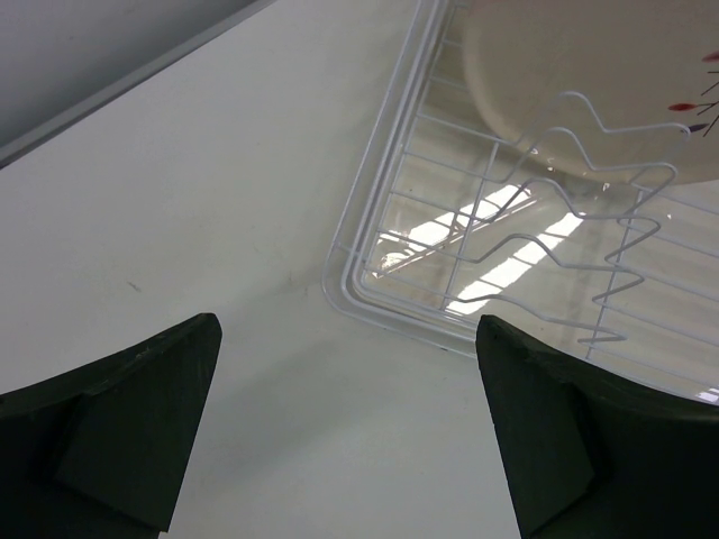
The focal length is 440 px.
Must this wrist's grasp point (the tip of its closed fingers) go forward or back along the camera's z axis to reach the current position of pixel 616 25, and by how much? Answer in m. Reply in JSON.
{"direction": "forward", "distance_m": 0.071}

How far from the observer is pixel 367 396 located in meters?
0.363

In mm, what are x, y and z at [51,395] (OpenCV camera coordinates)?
(-57, 22, 79)

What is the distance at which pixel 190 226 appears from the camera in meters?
0.374

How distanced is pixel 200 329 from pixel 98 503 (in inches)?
2.29

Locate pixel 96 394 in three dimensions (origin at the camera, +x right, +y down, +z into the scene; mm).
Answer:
(-51, 23, 82)

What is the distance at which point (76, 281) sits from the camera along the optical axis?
1.232 feet

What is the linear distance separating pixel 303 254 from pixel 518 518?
285mm

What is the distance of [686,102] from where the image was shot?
0.247 meters

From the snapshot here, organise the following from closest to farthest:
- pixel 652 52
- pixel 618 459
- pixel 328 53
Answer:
pixel 618 459 → pixel 652 52 → pixel 328 53

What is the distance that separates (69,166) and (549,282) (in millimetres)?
419

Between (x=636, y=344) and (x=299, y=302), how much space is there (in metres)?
0.271

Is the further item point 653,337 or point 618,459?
point 653,337

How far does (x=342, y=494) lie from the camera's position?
360 mm

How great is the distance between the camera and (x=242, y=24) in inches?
14.94

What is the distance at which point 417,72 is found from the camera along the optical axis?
0.358 m

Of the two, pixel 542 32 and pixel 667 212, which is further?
pixel 667 212

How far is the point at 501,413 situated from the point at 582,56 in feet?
0.710

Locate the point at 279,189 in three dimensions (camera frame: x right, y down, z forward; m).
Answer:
(-0.071, -0.073, 0.372)

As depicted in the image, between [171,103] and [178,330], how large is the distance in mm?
324

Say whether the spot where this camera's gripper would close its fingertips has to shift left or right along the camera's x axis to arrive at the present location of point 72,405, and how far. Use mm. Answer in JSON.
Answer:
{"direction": "left", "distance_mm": 45}

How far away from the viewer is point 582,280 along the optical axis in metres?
0.346

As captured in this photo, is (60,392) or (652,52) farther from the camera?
(652,52)

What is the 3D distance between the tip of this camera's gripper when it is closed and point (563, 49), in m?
0.206

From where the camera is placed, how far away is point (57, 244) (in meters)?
0.378

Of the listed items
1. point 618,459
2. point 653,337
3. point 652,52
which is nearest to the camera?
point 618,459

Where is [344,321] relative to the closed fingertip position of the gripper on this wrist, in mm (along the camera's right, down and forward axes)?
(-9, 22, 216)
